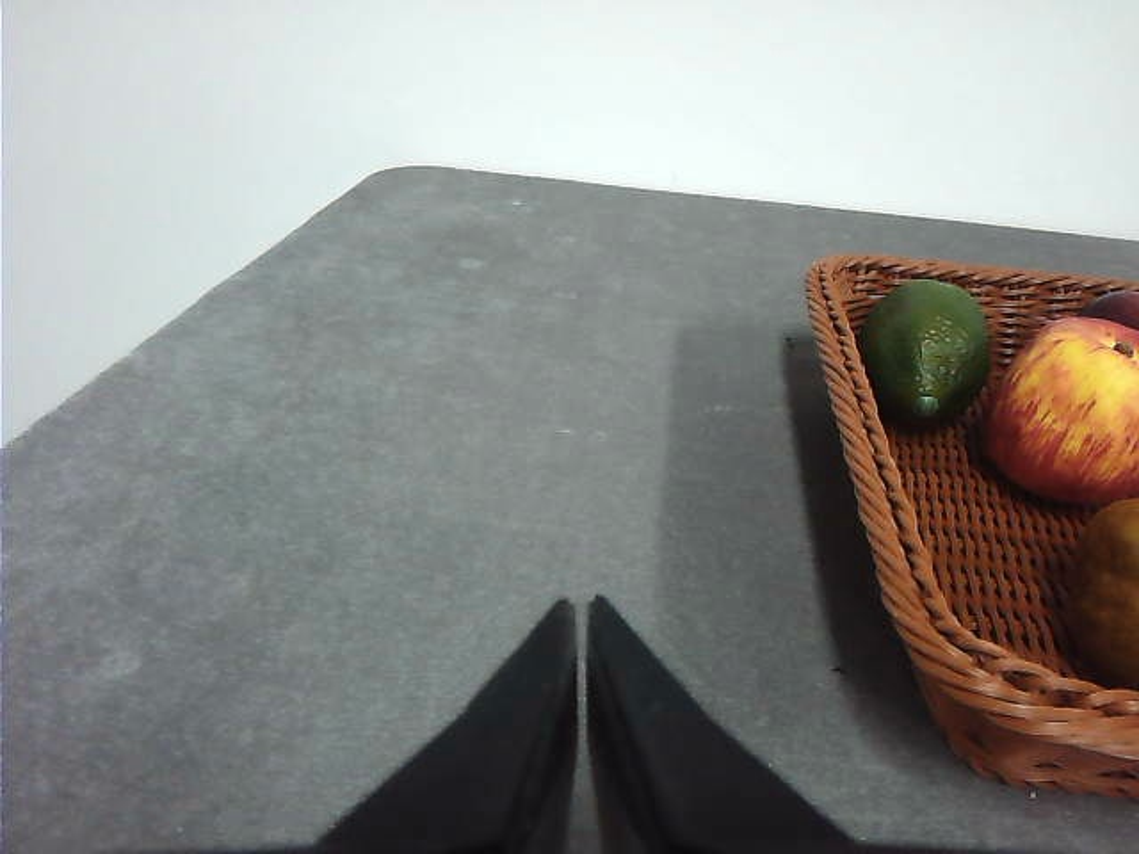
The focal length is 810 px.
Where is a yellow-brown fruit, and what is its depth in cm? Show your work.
Pixel: (1113, 593)
Edge pixels: (1101, 509), (1101, 673)
Apparent size = 673 − 509 = 164 px
Real size ≈ 5.3 cm
Distance from the camera = focal length × real size ÷ apparent size = 810 × 5.3 ÷ 164 = 26.2 cm
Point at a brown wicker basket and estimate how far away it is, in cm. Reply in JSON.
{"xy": [926, 607], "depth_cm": 21.0}
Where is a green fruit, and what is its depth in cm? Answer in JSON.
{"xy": [926, 347], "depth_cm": 35.5}
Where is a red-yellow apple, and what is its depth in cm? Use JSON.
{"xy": [1068, 406], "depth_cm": 30.4}
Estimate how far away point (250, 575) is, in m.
0.283
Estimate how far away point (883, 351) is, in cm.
36.9
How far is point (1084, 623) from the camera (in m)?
0.256
